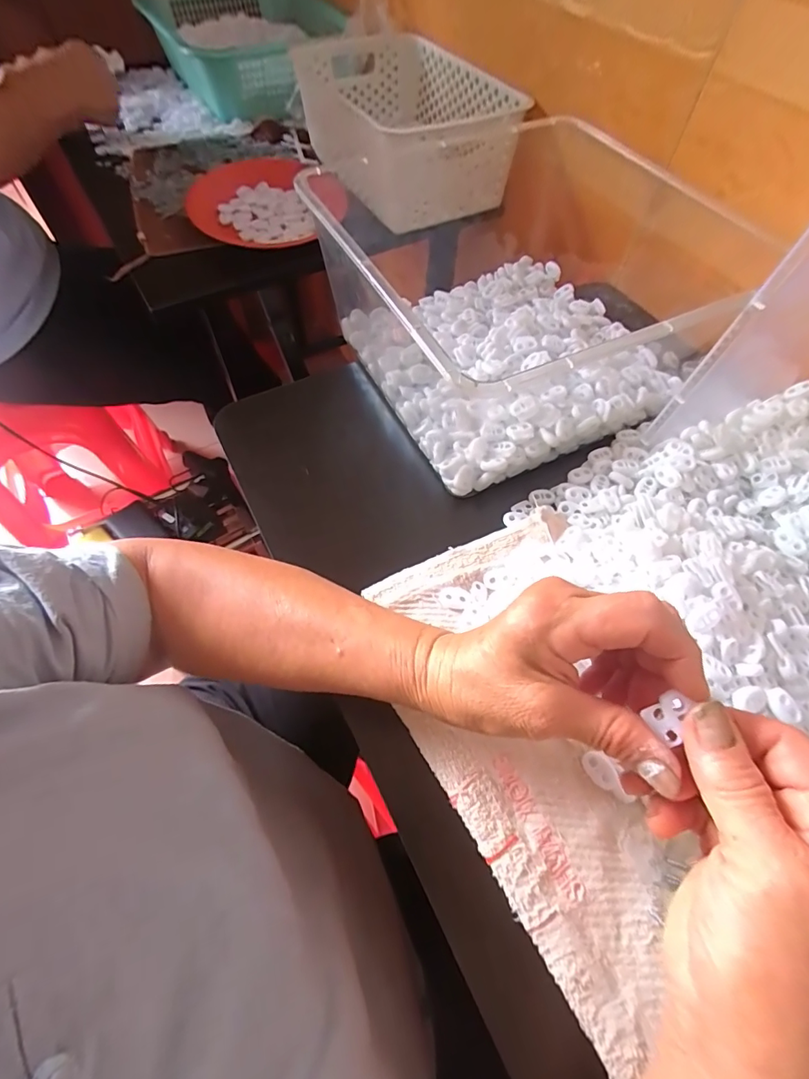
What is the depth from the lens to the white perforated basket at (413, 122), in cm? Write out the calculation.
Edge pixels: (302, 102), (533, 103)
Physical size across the view ≈ 34.0 cm
Size in pixels = √((533 − 302)² + (103 − 102)²) = 231 px
Focal length ≈ 460 px
Distance = focal length × physical size / size in pixels = 460 × 34.0 / 231 = 67.7 cm
